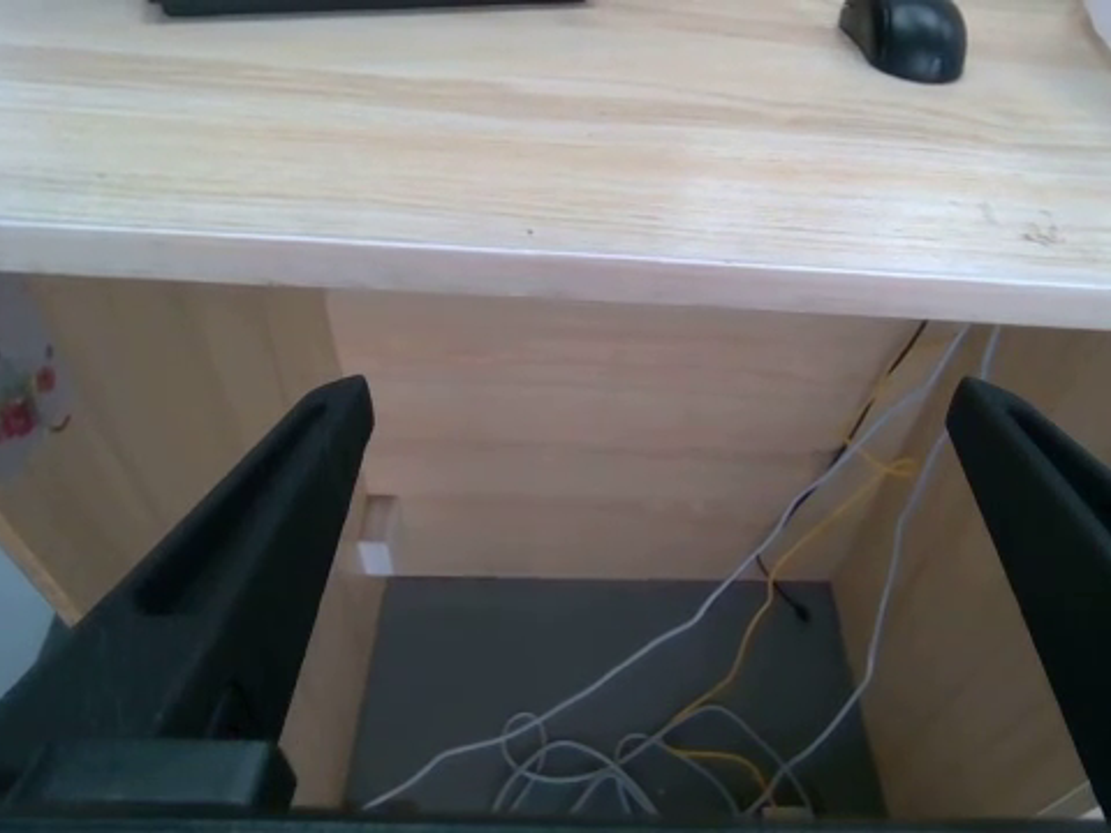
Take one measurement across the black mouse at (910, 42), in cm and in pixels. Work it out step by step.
Actual span ≈ 5.5 cm
Edge pixels: (852, 42), (966, 42)
Span in the image = 966 − 852 = 114 px
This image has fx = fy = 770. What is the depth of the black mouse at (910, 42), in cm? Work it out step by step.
Depth = focal length × actual span / span in the image = 770 × 5.5 / 114 = 37.1 cm
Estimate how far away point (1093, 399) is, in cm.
68.9
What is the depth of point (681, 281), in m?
0.261
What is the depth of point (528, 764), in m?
1.038
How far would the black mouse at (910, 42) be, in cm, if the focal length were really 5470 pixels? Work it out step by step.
Depth = focal length × actual span / span in the image = 5470 × 5.5 / 114 = 263.9 cm
